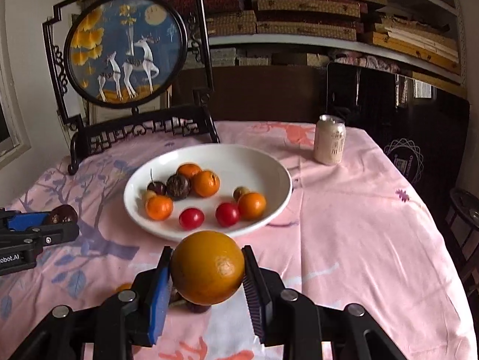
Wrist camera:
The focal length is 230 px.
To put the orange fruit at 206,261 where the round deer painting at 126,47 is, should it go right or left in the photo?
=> Left.
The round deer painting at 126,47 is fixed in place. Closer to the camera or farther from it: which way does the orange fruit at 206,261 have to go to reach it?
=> Farther.
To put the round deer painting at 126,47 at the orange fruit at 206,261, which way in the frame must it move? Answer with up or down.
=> Down.
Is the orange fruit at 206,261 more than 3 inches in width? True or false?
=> False.
